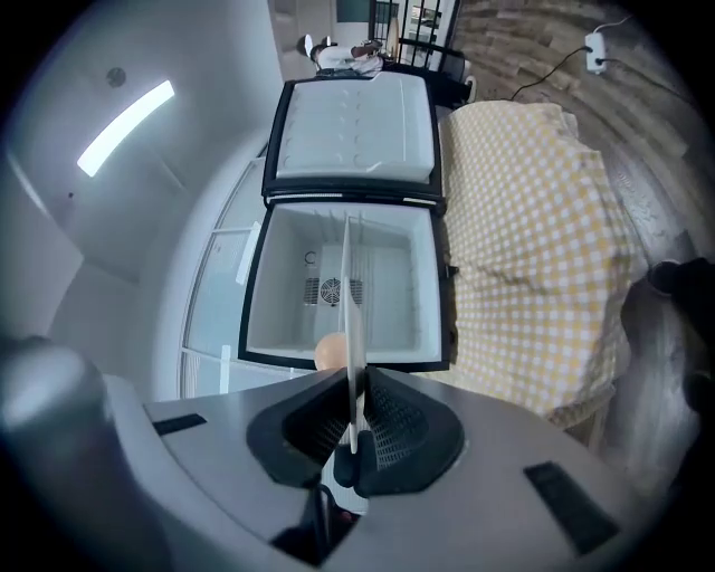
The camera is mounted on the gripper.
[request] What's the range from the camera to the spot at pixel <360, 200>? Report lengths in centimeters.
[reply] I'd estimate 41.4 cm.
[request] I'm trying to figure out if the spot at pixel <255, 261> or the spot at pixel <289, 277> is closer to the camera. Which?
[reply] It looks like the spot at pixel <255, 261> is nearer.
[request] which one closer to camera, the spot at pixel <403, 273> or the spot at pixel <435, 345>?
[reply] The spot at pixel <435, 345>.
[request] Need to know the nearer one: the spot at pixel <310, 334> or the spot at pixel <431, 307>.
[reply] That would be the spot at pixel <431, 307>.
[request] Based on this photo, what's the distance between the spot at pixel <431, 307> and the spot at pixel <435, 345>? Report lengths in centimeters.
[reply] Looks like 8.7 cm.
